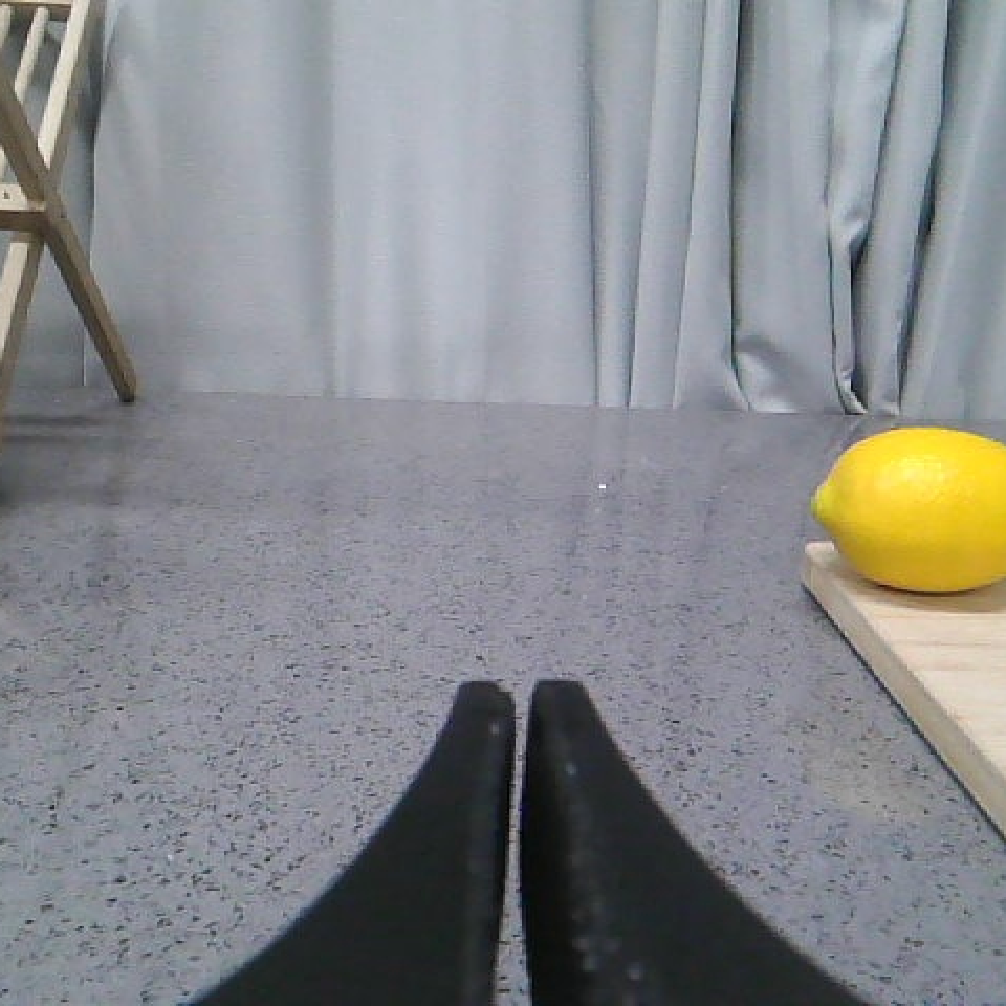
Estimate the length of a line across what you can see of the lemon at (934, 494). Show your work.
Physical size ≈ 6.3 cm
Endpoints: (934, 428), (934, 592)
Size in the image = 592 - 428 = 164 px
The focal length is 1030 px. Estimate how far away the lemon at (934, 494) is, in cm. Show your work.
Depth = focal length * physical size / size in the image = 1030 * 6.3 / 164 = 39.6 cm
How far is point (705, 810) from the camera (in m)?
0.299
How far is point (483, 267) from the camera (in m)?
0.752
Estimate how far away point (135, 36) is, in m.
0.687
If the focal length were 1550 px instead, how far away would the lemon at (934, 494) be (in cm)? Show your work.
Depth = focal length * physical size / size in the image = 1550 * 6.3 / 164 = 59.5 cm
